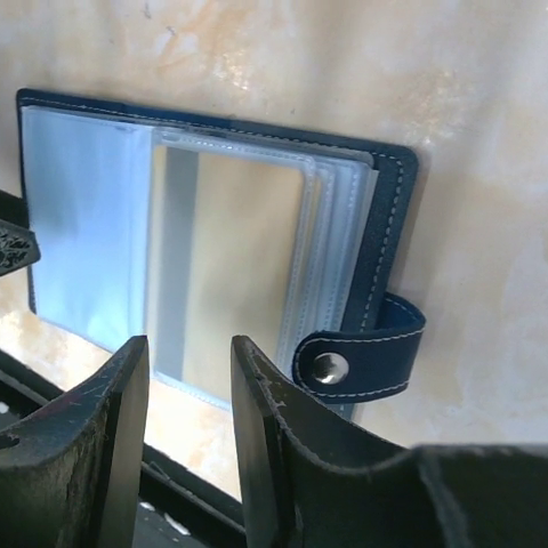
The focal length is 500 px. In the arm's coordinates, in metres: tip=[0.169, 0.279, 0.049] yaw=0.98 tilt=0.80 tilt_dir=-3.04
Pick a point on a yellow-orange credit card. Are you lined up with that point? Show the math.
Yellow-orange credit card: pixel (242, 268)
Spot straight below the gripper: (231, 319)
Offset right in the picture ~ 0.004 m
Offset up in the picture ~ 0.018 m
Picture right, in the arm's axes = (cos(yaw), sin(yaw)) = (cos(0.98), sin(0.98)) = (0.557, 0.830)
Picture up, in the arm's axes = (-sin(yaw), cos(yaw)) = (-0.830, 0.557)
Move = offset right * picture right + offset up * picture up = 0.004 * (0.557, 0.830) + 0.018 * (-0.830, 0.557) = (-0.013, 0.013) m
New position = tip + move = (0.169, 0.279) + (-0.013, 0.013) = (0.156, 0.292) m
Distance to move = sqrt((-0.013)**2 + 0.013**2) = 0.018 m
Lined up (within 0.02 m)? 0.018 < 0.02, so yes
